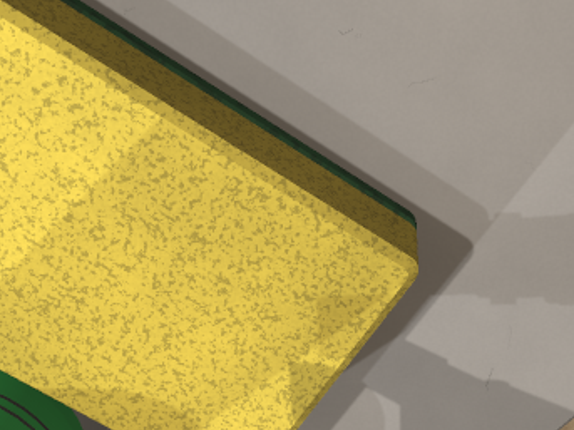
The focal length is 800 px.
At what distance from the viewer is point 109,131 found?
15.4cm

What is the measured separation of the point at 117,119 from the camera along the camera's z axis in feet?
0.500

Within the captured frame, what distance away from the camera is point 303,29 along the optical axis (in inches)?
6.64

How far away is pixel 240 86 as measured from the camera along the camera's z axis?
17.5 centimetres

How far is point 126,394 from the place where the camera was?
177 mm

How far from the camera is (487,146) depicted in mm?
173

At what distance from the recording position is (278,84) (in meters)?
0.174

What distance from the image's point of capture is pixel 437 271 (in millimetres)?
186

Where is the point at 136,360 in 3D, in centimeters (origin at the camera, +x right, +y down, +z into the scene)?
(-3.2, 3.1, 17.3)

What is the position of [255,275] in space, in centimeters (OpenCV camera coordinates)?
(-0.6, 1.2, 16.1)
